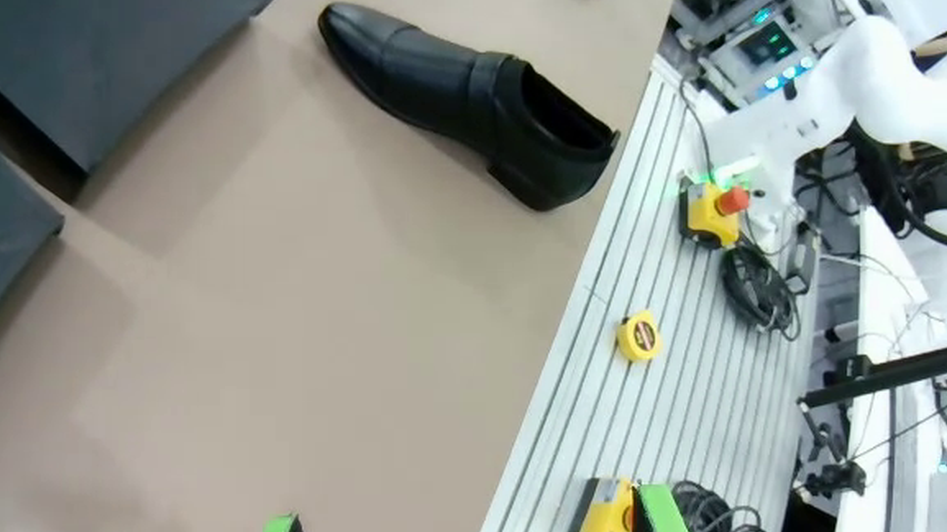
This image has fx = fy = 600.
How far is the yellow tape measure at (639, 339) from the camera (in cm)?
76.5
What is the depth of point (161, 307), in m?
0.358
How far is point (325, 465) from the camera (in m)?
0.393
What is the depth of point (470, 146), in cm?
48.3
